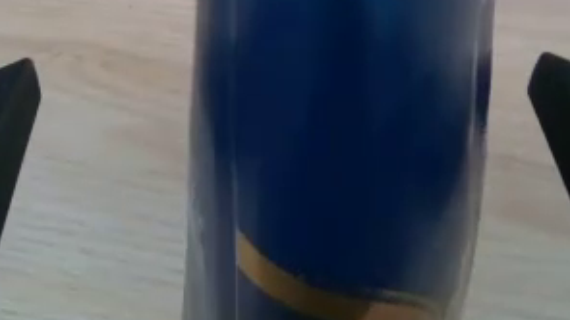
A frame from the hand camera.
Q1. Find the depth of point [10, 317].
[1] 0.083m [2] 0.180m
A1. 2

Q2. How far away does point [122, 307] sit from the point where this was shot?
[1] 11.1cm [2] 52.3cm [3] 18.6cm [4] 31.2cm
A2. 3

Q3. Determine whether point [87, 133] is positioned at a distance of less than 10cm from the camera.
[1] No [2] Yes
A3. 1

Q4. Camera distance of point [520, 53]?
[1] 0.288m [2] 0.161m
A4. 1

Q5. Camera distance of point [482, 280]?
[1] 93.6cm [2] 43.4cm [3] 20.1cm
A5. 3

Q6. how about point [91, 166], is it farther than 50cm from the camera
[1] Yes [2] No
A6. 2

